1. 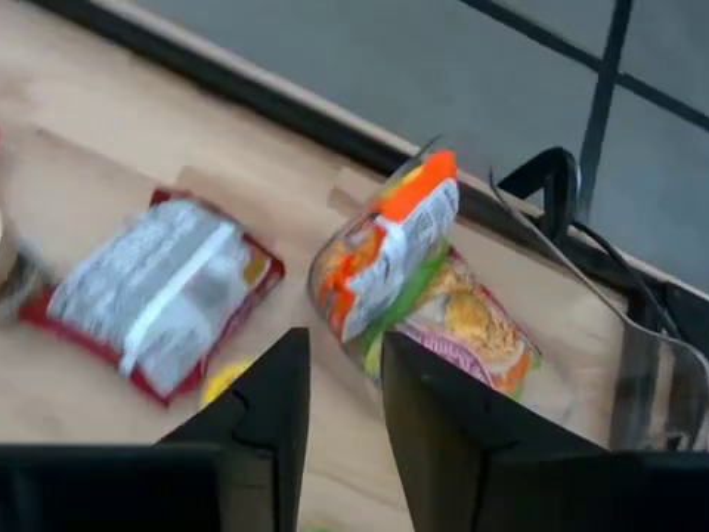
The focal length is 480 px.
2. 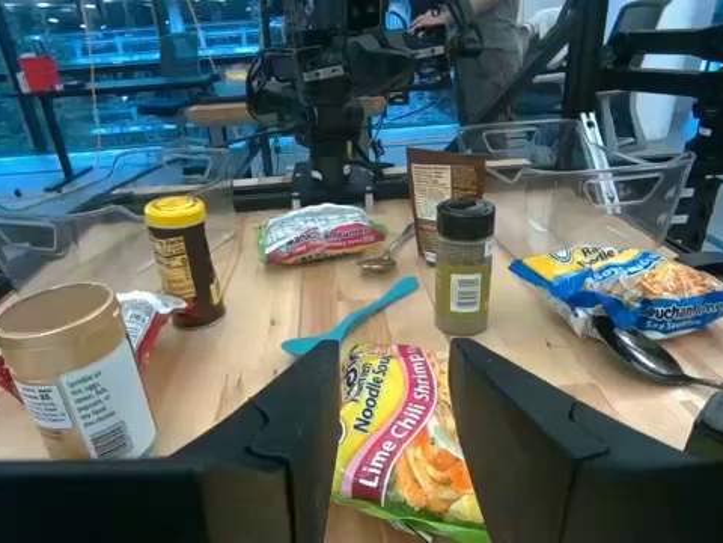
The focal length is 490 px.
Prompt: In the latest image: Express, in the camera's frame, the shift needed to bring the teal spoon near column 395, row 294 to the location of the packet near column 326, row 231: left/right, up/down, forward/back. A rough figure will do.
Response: 7 centimetres left, 7 centimetres up and 7 centimetres forward

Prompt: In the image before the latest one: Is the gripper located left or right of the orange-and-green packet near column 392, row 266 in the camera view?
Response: left

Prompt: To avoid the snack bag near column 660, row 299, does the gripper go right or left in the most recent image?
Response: left

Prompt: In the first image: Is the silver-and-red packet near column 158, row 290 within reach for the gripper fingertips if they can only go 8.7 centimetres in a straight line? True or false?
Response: false

